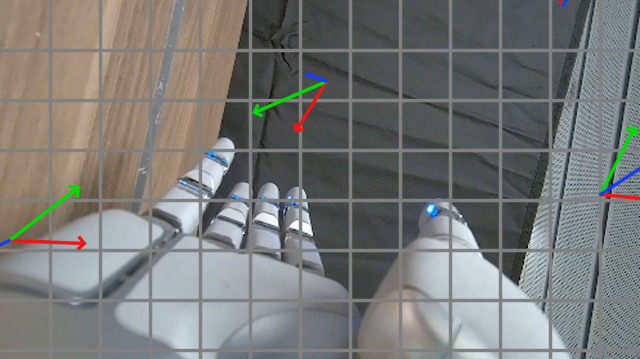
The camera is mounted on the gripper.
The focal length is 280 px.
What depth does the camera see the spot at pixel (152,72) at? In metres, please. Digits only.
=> 0.21
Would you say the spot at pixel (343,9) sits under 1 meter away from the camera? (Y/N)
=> Y
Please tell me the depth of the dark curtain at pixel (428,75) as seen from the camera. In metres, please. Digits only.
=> 0.70
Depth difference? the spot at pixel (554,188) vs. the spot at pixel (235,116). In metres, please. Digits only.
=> 0.88
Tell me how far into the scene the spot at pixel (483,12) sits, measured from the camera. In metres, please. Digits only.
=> 0.73
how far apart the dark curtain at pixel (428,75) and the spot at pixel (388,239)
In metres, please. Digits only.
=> 0.38
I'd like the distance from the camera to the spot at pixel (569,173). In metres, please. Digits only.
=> 1.40
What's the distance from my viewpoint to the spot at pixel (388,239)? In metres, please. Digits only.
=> 0.69
